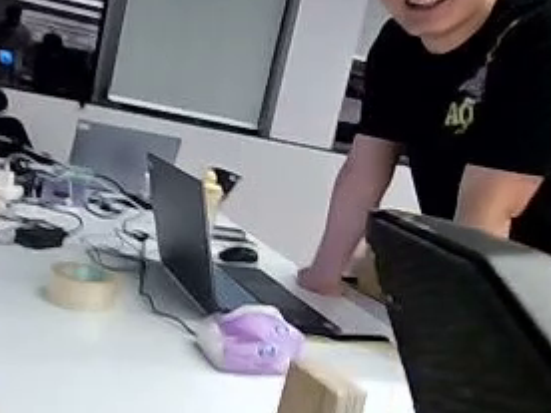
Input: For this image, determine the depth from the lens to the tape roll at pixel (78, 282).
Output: Depth: 0.852 m.
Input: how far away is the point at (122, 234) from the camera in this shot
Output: It's about 1.307 m away.
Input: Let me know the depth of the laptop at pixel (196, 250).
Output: Close to 0.988 m.
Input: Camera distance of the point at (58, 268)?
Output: Maybe 0.888 m.
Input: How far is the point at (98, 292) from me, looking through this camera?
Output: The point at (98, 292) sits about 0.866 m away.
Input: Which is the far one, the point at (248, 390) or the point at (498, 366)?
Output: The point at (248, 390) lies farther out.
